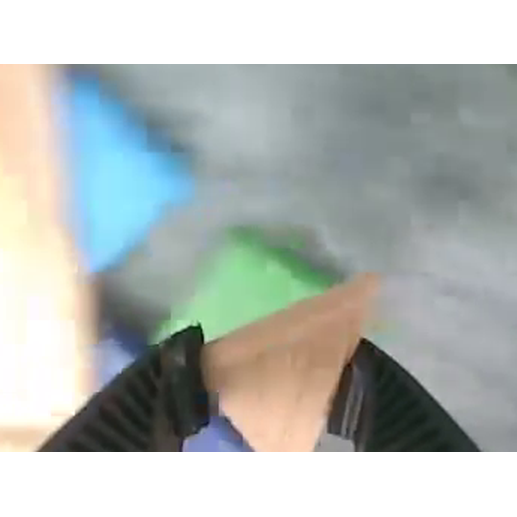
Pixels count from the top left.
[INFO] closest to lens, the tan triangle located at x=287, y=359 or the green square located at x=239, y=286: the tan triangle
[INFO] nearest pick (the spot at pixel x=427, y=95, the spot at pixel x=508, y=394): the spot at pixel x=427, y=95
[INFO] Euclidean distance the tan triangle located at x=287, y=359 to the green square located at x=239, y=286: 4 centimetres
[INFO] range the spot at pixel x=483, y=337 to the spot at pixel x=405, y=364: 2 centimetres
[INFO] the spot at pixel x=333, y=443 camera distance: 18 centimetres
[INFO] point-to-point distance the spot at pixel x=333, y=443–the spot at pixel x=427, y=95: 9 centimetres
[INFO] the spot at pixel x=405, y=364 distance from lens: 17 centimetres
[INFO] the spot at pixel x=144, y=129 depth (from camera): 15 centimetres
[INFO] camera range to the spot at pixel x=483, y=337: 16 centimetres
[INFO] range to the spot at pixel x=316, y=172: 15 centimetres
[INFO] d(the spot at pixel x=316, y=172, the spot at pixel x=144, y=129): 4 centimetres
